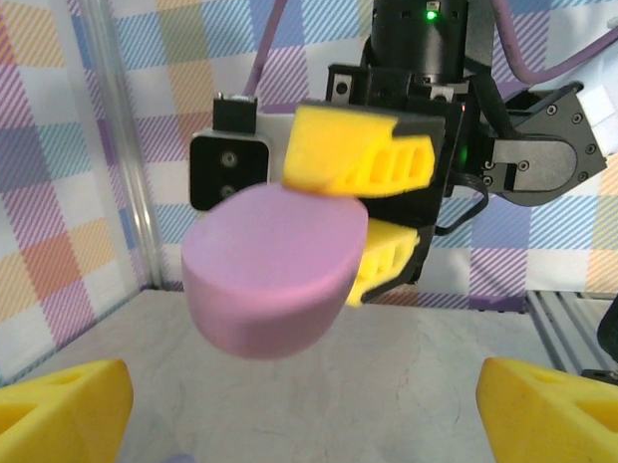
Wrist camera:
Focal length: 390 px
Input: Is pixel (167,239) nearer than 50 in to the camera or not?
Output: Yes.
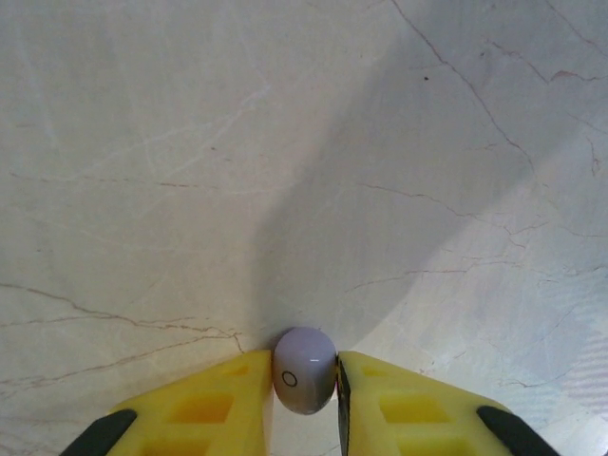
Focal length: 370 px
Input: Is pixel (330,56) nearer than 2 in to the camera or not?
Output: No.
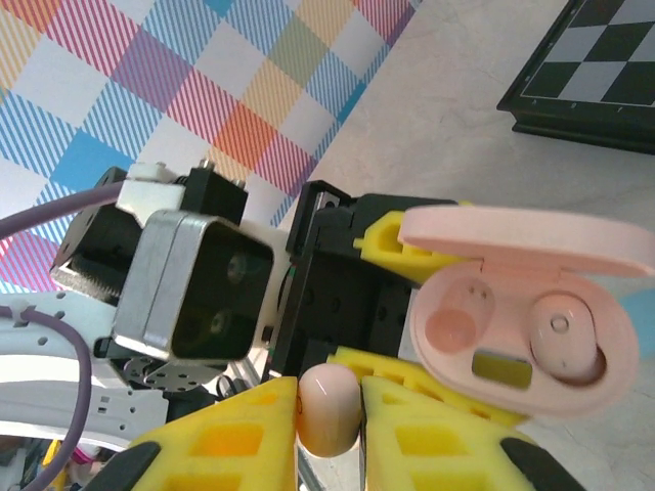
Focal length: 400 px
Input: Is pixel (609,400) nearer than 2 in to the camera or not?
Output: No.
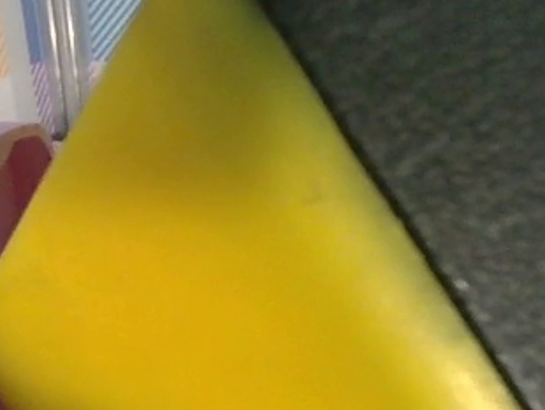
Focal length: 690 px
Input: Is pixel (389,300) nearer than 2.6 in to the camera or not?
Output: Yes.
